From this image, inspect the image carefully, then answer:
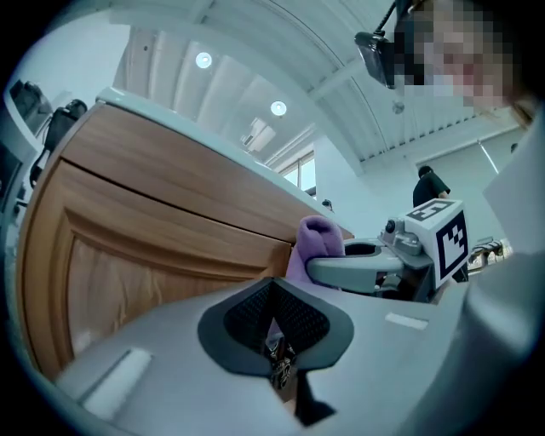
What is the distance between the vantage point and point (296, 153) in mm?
5101

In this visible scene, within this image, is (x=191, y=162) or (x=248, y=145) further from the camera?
(x=248, y=145)

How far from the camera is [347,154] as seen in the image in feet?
7.16

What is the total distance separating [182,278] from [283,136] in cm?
610.5

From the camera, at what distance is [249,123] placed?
4.82 m

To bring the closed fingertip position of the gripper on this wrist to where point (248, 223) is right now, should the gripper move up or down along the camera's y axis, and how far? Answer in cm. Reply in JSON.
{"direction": "up", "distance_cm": 4.4}

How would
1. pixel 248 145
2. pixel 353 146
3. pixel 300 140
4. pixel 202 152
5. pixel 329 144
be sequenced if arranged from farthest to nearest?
pixel 248 145, pixel 300 140, pixel 329 144, pixel 353 146, pixel 202 152

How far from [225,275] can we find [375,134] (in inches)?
122.63

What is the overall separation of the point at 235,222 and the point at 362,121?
2815 millimetres

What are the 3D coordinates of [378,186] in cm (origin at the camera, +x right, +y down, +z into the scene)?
(223.7, -60.5, 223.9)

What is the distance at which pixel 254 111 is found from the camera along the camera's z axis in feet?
13.87

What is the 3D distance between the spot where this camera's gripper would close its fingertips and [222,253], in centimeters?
5.8

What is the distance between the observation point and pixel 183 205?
10.0 cm

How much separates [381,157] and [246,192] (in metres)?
3.50

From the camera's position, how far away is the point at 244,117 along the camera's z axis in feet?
14.84

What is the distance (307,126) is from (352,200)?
3.55m

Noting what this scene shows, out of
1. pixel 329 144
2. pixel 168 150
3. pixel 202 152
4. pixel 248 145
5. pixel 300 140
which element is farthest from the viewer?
pixel 248 145

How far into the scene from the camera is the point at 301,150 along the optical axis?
16.131 ft

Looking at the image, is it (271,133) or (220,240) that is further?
(271,133)

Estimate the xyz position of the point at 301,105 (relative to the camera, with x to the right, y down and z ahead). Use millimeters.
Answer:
(406, -1575, 1494)

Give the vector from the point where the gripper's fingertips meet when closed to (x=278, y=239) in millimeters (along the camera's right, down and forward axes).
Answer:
(0, -21, 55)

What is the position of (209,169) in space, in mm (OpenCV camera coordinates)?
(-65, -46, 122)

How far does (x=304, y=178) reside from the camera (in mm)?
4679

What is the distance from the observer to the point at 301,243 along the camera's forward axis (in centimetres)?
14.3

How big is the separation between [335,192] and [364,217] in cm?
101.0

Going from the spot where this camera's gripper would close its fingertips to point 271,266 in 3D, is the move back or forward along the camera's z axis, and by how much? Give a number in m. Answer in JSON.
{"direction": "forward", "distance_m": 0.037}

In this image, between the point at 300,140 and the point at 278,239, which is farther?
the point at 300,140
